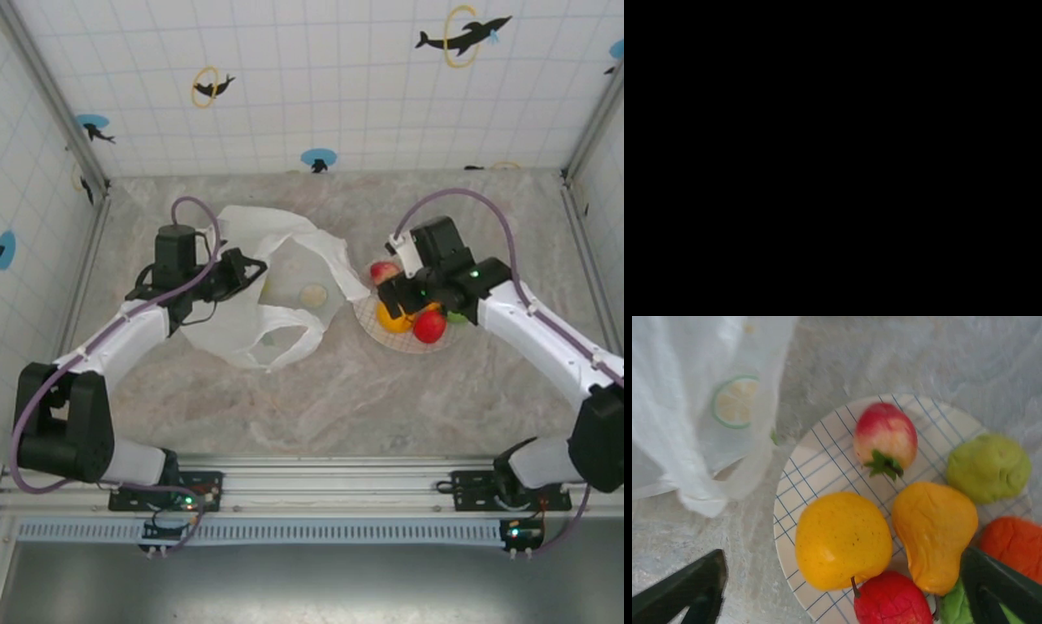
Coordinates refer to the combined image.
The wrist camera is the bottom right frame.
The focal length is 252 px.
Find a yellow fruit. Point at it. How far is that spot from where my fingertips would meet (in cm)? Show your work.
Where the fingertips would meet: at (844, 562), depth ≈ 9.5 cm
Yellow fruit: at (843, 541), depth ≈ 17.2 cm
Ahead = object depth - fingertip depth = 17.2 - 9.5 = 7.7 cm
Right of the fingertips ≈ 0.0 cm
Down from the fingertips ≈ 1.4 cm
Straight-line distance = √(ahead² + right² + down²) = √(7.7² + 0.0² + 1.4²) = 7.8 cm
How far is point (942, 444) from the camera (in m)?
0.27
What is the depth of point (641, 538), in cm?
24.2
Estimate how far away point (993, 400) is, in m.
0.28
